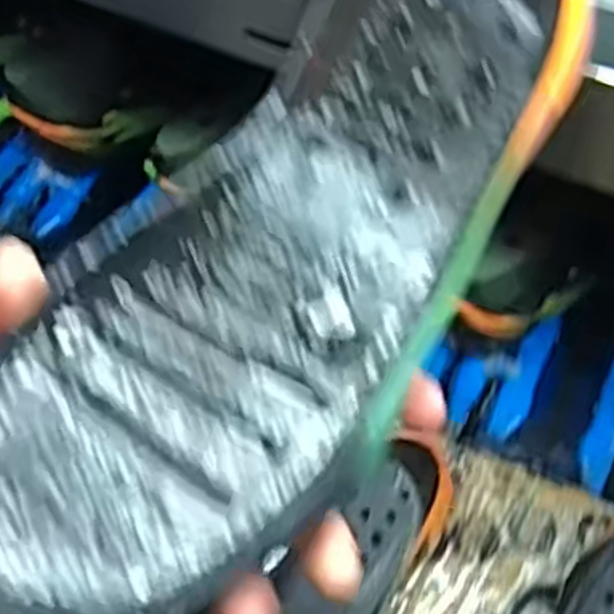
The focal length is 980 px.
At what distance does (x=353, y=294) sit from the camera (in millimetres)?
297

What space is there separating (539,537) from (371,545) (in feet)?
0.374

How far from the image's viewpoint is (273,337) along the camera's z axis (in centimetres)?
29.7

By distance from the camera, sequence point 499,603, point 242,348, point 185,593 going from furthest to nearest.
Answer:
point 499,603, point 242,348, point 185,593

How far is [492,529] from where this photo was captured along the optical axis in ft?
2.217

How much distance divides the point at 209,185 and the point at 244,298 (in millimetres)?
36

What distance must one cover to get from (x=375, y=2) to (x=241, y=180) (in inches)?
3.07

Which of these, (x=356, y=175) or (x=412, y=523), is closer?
(x=356, y=175)

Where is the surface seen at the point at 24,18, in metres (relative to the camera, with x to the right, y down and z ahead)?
(-0.247, -0.254, 0.857)

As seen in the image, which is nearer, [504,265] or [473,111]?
[473,111]

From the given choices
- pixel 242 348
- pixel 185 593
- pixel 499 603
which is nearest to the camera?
pixel 185 593

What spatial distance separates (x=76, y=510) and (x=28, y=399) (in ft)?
0.105

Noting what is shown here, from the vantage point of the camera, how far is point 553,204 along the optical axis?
65.7 cm

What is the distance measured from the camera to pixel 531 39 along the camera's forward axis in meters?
0.324

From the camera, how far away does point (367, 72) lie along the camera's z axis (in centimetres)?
31.3

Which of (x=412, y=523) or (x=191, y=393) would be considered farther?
(x=412, y=523)

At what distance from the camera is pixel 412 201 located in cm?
30.4

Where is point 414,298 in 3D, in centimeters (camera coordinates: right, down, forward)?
(3.2, -0.3, 29.5)

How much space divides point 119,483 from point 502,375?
0.522 m

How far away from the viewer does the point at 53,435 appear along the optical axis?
0.907ft

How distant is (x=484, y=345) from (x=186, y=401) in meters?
0.502

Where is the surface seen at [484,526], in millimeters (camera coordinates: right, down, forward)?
(121, 146, 677)

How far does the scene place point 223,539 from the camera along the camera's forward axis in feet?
0.893
